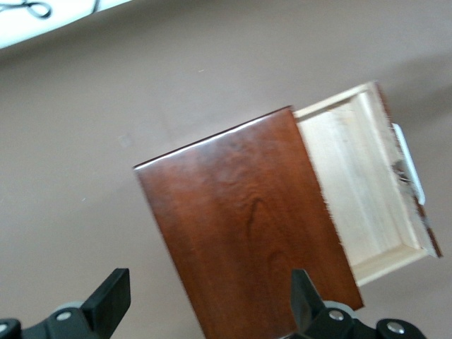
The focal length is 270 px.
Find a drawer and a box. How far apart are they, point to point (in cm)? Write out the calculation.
Drawer: at (363, 183), depth ~ 51.6 cm
Box: at (247, 219), depth ~ 41.9 cm
Offset in the image plane ~ 23.2 cm
Depth offset = 51.6 - 41.9 = 9.7 cm
Straight-line distance = sqrt(offset in the image plane**2 + depth offset**2) = sqrt(23.2**2 + 9.7**2) = 25.1 cm
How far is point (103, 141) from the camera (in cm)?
61.1
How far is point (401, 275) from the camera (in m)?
0.651
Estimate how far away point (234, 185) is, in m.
0.415
